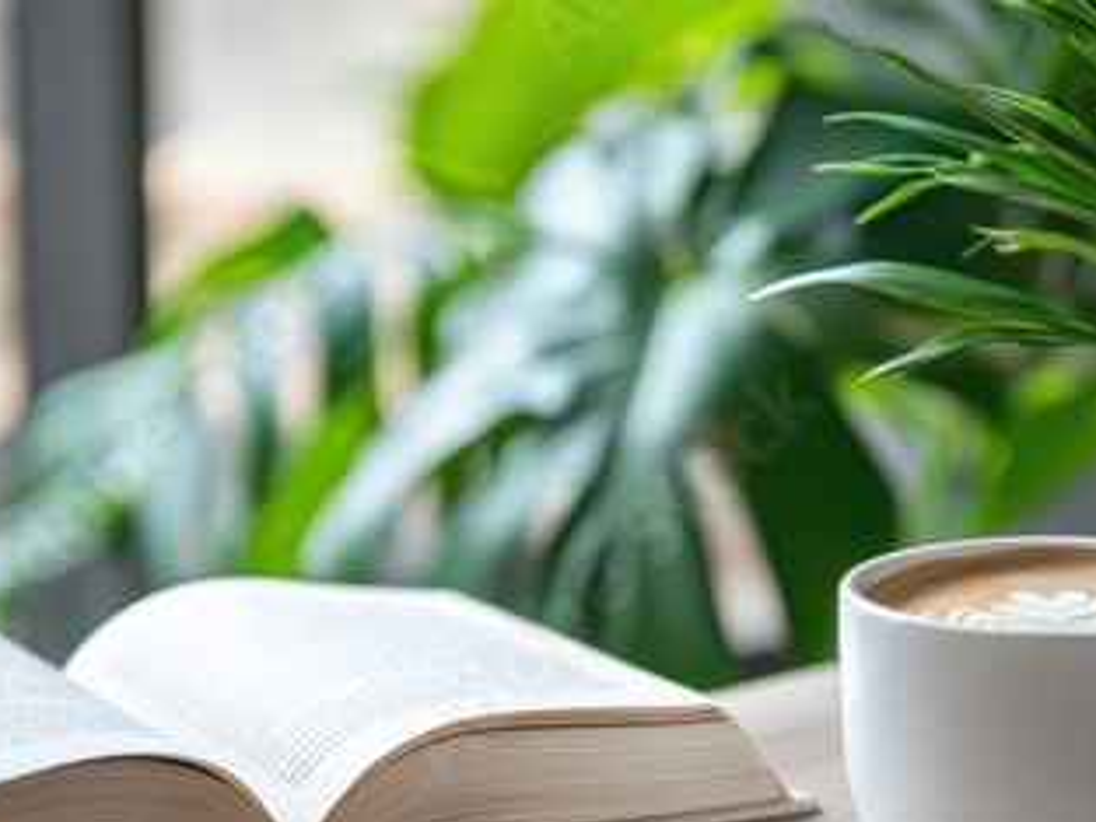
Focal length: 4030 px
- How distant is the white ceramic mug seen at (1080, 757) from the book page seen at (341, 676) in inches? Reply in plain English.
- The distance of the book page seen at (341, 676) from the white ceramic mug seen at (1080, 757) is about 7.3 inches.
